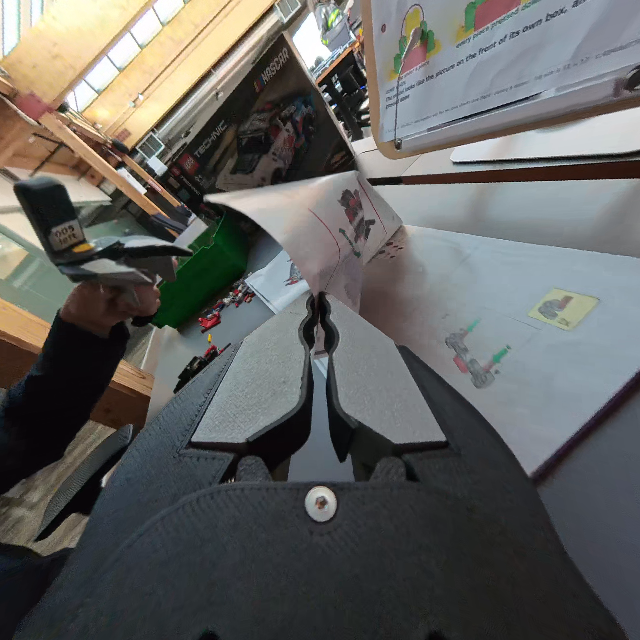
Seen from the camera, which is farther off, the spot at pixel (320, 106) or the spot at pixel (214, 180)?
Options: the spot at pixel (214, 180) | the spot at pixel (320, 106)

the spot at pixel (214, 180)

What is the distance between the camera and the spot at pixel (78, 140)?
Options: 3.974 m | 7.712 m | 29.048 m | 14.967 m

3.974 m

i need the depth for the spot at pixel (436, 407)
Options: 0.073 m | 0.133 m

0.073 m

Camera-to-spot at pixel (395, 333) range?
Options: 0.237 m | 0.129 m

0.237 m

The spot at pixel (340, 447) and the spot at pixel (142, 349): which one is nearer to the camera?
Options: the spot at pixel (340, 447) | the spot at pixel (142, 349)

the spot at pixel (340, 447)

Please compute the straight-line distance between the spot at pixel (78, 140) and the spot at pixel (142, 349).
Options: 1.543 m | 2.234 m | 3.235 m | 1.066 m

3.235 m

